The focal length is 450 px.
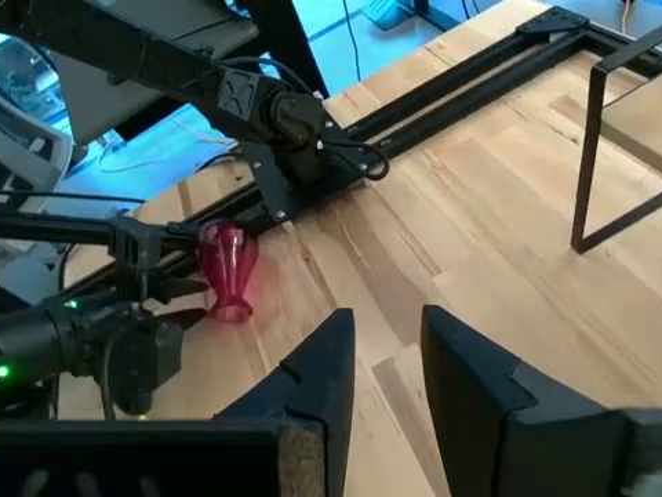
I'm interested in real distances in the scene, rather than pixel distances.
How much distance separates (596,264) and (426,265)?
144 mm

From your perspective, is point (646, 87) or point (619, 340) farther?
point (619, 340)

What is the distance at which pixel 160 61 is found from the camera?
35.7 cm

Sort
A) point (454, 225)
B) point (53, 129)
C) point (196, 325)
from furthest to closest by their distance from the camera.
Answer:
1. point (53, 129)
2. point (196, 325)
3. point (454, 225)

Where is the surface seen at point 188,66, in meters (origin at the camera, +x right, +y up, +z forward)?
(-0.120, 0.153, 0.378)

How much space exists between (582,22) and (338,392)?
624 millimetres

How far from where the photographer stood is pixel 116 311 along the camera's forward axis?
36.7cm

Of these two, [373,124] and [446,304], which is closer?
[446,304]

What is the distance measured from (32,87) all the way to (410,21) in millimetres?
1873

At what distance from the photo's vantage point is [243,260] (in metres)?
0.472

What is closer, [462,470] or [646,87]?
[462,470]

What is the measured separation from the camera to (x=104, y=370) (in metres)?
0.353

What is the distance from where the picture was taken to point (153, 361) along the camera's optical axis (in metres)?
0.347

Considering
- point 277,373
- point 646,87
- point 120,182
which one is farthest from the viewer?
point 120,182

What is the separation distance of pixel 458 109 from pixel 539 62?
11.4 centimetres

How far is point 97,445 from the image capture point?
0.115 feet

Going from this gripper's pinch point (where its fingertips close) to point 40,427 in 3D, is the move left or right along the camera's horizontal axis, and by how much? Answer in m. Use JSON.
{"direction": "left", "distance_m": 0.037}

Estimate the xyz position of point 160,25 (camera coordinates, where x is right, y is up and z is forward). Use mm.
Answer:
(-340, 446, 897)

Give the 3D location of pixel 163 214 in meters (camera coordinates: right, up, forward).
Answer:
(-0.234, 0.047, 0.630)

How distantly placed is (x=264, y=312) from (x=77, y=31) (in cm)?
28.4

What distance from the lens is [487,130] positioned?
0.504 meters

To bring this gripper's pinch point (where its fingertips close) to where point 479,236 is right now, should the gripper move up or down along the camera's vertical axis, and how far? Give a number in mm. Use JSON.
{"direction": "up", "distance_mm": 30}

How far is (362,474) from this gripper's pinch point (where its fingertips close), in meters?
0.271

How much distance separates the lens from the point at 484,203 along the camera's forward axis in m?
0.444

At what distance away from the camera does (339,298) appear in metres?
0.437

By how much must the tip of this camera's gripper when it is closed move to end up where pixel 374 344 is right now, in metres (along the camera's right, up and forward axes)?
(0.025, -0.066, 0.286)

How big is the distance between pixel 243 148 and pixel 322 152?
0.154m
